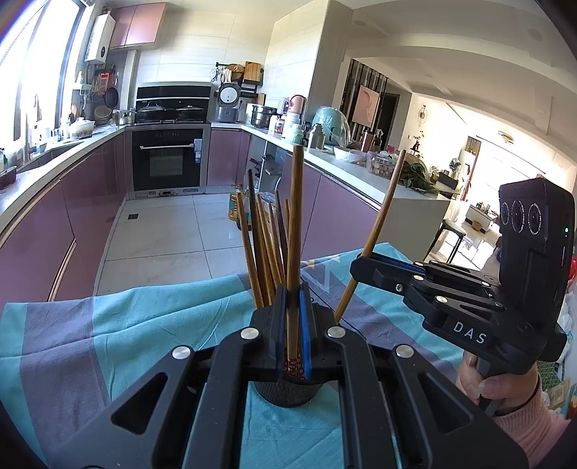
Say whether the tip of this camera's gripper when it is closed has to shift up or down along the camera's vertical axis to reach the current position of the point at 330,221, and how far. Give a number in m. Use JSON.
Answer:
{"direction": "up", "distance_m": 0.088}

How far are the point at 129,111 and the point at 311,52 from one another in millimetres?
1996

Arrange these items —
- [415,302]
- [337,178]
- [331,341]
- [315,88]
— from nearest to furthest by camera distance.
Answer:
[331,341]
[415,302]
[337,178]
[315,88]

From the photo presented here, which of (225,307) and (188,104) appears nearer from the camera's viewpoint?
(225,307)

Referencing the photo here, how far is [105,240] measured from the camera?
3.898 ft

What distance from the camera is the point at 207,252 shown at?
5.029 ft

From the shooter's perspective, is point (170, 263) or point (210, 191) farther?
point (210, 191)

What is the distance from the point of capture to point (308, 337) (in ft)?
0.27

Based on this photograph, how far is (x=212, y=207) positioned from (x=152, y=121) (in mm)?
1173

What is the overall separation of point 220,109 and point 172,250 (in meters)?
1.56

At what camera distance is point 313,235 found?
1.20 m

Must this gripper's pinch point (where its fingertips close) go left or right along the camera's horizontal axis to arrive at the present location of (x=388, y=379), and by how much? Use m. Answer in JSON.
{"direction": "right", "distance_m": 0.036}

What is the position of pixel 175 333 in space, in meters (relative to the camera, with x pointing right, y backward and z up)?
(-0.156, -0.248, -0.136)

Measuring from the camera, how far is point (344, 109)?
315.1 cm

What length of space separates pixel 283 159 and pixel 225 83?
151.9cm

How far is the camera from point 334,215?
1.02 m

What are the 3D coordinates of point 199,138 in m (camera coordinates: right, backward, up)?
(-0.938, -2.004, 0.967)

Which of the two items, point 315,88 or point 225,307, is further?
point 315,88

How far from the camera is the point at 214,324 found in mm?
278

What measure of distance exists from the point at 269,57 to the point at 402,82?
2.75 metres

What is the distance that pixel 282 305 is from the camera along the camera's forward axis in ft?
0.33

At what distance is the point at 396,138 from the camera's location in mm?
3931

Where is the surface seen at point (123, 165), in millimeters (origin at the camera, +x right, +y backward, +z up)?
(-1698, -1693, 680)

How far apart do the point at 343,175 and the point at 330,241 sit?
1.082 ft

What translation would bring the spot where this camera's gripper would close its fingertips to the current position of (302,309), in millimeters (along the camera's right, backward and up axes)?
(6, 31, -1)

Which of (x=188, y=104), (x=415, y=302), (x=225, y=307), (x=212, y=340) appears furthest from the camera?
(x=188, y=104)

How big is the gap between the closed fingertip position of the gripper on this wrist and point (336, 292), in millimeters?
284
